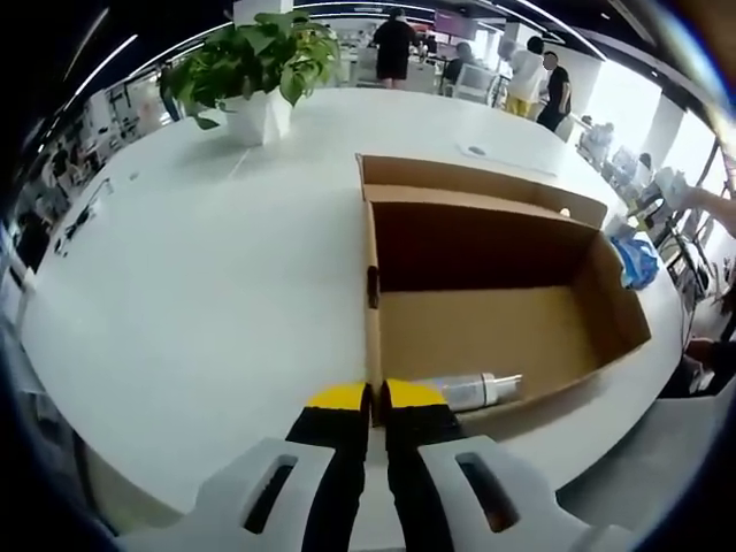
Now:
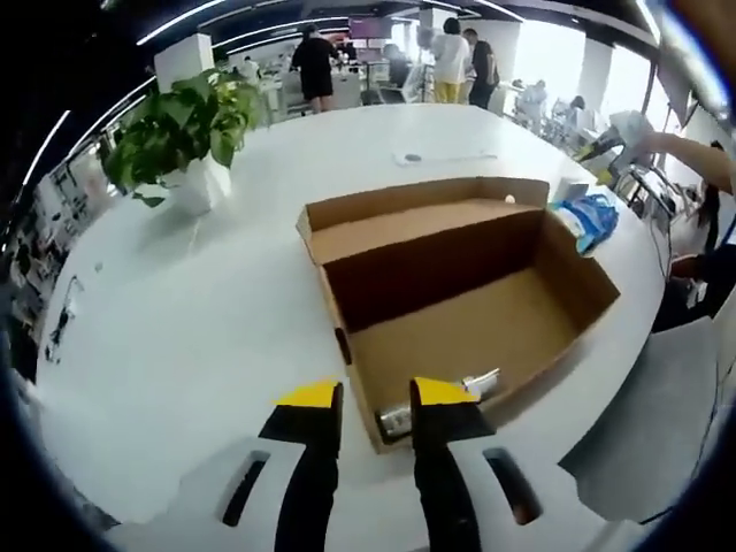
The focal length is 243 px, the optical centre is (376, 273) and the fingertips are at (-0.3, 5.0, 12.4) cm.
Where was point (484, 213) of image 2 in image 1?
[540, 212]
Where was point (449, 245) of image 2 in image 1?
[500, 230]
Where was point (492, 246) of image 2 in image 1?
[541, 249]
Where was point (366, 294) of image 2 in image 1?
[407, 254]
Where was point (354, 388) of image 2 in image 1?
[370, 339]
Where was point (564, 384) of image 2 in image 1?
[573, 416]
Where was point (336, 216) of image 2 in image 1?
[390, 175]
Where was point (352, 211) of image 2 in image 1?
[408, 174]
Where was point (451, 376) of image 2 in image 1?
[472, 368]
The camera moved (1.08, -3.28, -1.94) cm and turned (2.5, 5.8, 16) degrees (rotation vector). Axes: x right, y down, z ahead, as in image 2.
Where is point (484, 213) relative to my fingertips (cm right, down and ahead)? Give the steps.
Same point in image 1: (540, 212)
Lens distortion: too large to triangulate
Depth by eye ≈ 26.5 cm
Right of the camera ≈ 12.9 cm
Down from the camera ≈ -7.3 cm
Offset = (right, down, depth) - fingertips = (12.9, -7.3, 26.5) - (-0.3, 5.0, 12.4) = (13.2, -12.3, 14.1) cm
Between the fingers? no
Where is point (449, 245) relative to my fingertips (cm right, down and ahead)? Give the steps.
Same point in image 1: (500, 230)
Lens distortion: too large to triangulate
Depth by eye ≈ 24.1 cm
Right of the camera ≈ 7.4 cm
Down from the camera ≈ -2.9 cm
Offset = (right, down, depth) - fingertips = (7.4, -2.9, 24.1) - (-0.3, 5.0, 12.4) = (7.7, -7.9, 11.7) cm
Between the fingers? no
